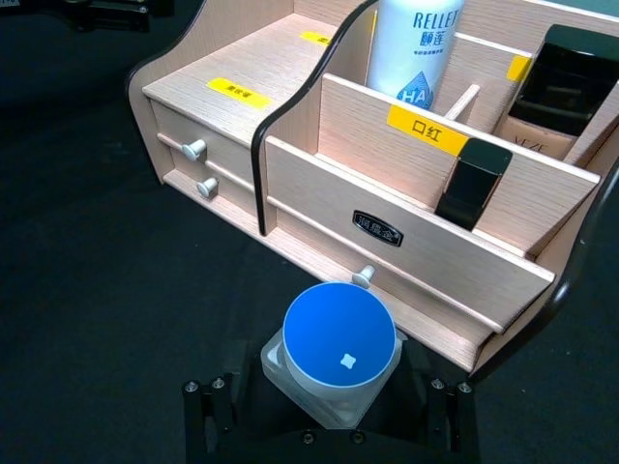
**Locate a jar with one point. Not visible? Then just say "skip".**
[339, 345]

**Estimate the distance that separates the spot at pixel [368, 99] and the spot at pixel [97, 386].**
22.7 cm

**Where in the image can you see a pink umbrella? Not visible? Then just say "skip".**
skip

